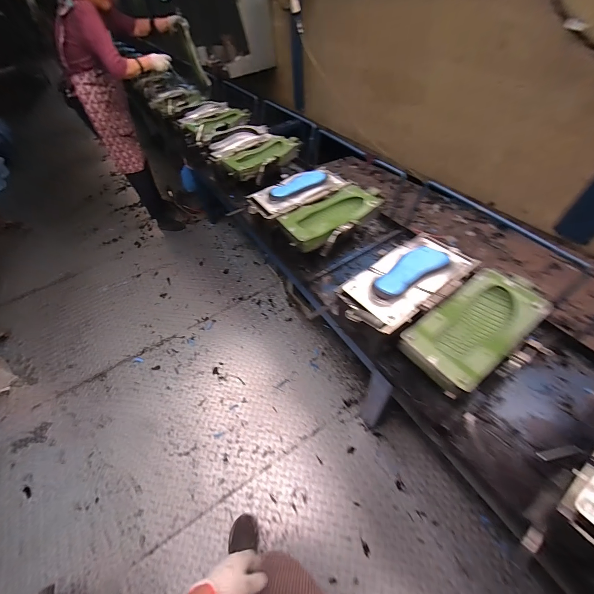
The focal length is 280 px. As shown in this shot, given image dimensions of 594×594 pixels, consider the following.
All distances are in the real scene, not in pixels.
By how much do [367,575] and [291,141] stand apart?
1.877 meters

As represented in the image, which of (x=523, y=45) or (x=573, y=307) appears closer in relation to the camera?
(x=573, y=307)

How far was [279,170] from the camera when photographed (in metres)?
1.511

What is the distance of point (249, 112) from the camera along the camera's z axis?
170.0 centimetres

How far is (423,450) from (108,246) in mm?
2560

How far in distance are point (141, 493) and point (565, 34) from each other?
2317 mm

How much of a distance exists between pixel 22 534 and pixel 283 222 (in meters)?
1.628

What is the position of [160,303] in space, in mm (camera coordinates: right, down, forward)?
(-923, 42, 1868)

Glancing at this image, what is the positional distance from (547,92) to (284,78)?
185.8 centimetres

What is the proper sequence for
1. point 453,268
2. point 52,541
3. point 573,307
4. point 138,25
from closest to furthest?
point 453,268 < point 573,307 < point 52,541 < point 138,25

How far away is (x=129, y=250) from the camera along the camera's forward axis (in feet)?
7.303

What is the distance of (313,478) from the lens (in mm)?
1196

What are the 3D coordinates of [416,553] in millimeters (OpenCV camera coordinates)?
(447, 960, 1036)

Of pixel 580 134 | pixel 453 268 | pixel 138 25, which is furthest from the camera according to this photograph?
pixel 138 25

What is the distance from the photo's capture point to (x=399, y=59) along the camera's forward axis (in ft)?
4.518

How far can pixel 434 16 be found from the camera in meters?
1.174

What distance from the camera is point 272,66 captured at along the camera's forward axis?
2.153 metres

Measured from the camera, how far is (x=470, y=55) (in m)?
1.156

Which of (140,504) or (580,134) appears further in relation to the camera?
(140,504)

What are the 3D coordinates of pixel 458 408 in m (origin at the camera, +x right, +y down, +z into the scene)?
(0.420, 0.291, 0.719)

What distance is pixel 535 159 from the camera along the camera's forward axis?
1150mm

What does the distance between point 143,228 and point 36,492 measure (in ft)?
6.232

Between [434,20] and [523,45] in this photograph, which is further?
[434,20]
